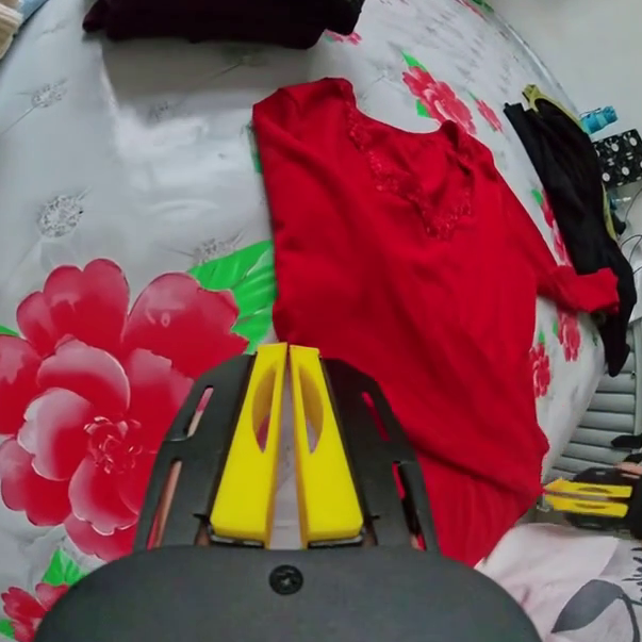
Tell me how far into the scene the spot at 142,405 sits, measured from the camera. Give it in mm. Reply in plain English.
Answer:
The spot at 142,405 has a depth from the camera of 197 mm.
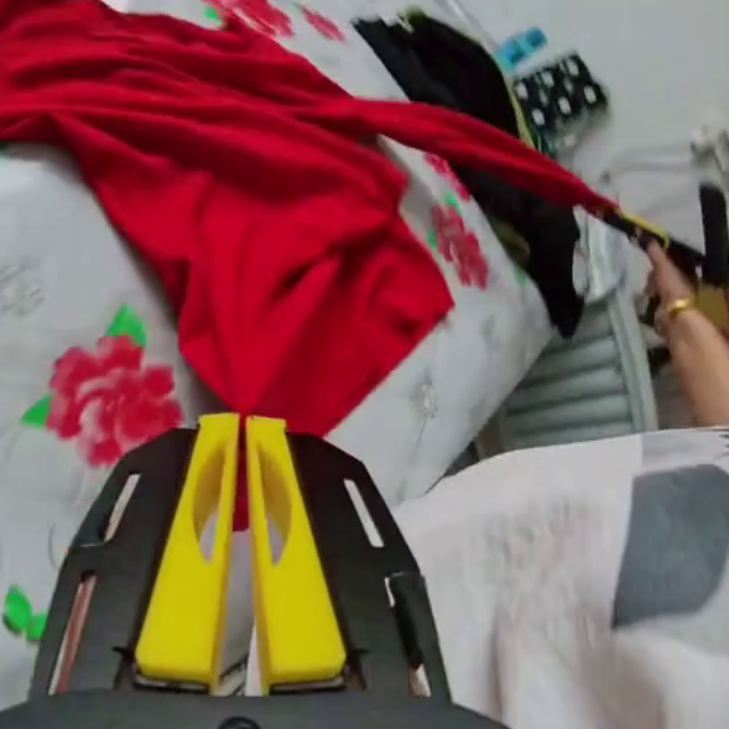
Tell me how far into the scene the spot at 606,419 sits, measured from the camera. Give it in mm. Reply in plain English.
Answer:
The spot at 606,419 has a depth from the camera of 1781 mm.
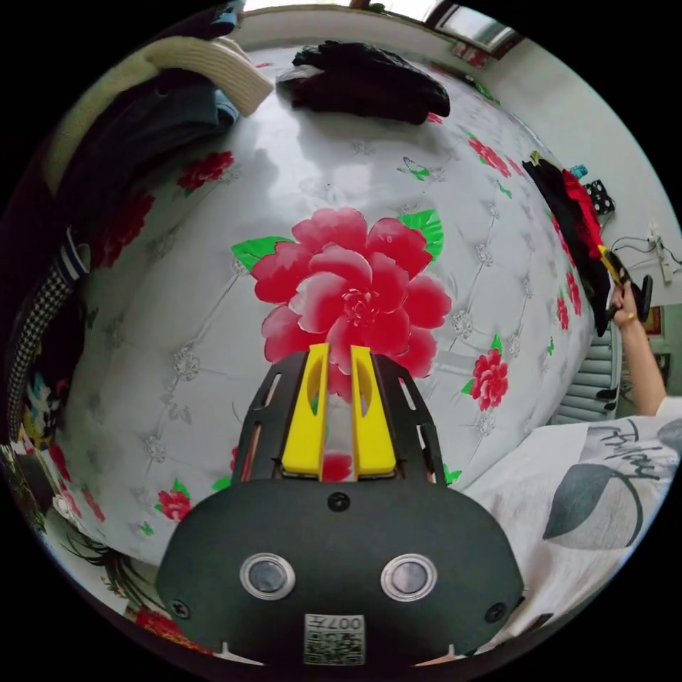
Tell me how far into the scene the spot at 341,455 sits, measured from the camera. Give it in mm. Reply in plain English.
Answer:
The spot at 341,455 has a depth from the camera of 233 mm.
